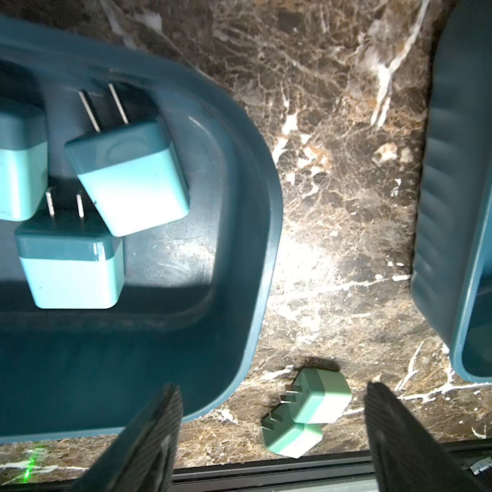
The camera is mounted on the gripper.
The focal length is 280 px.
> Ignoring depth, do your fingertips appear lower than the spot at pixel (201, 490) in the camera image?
No.
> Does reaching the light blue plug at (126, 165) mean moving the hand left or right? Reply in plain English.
Horizontally, the light blue plug at (126, 165) is offset from the gripper to the left.
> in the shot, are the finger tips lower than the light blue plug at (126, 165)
Yes.
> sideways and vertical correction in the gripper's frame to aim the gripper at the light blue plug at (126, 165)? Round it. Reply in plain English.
To line the gripper up with the light blue plug at (126, 165) in its own frame, it should move 6 cm to the left and 6 cm up.
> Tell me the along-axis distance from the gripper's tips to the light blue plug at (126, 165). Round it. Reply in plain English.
Along the gripper's pointing direction, the light blue plug at (126, 165) lies ahead of the fingertips by 6 cm.
